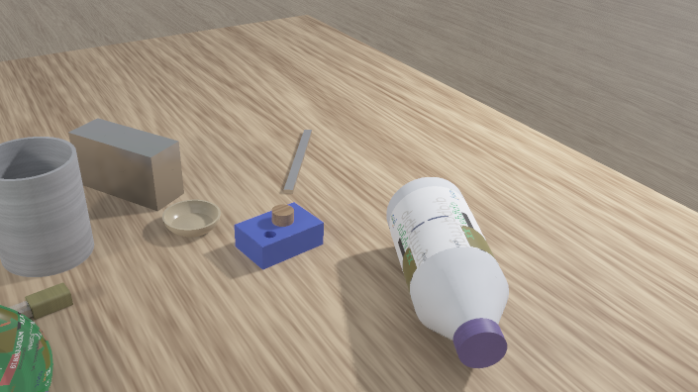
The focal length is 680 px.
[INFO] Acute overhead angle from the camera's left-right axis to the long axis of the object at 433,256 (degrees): 83
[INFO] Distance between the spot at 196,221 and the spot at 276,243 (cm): 9
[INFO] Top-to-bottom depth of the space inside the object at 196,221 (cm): 1
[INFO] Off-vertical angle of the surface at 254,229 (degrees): 90
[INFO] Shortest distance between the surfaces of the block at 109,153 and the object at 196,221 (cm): 2
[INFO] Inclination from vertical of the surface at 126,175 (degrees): 0
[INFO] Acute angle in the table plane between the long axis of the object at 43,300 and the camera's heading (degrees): 48
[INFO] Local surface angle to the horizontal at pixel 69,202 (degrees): 90
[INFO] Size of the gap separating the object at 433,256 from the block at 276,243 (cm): 5
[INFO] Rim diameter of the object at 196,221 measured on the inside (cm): 5
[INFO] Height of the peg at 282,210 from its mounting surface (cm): 1
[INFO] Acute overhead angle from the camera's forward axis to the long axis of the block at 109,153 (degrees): 64
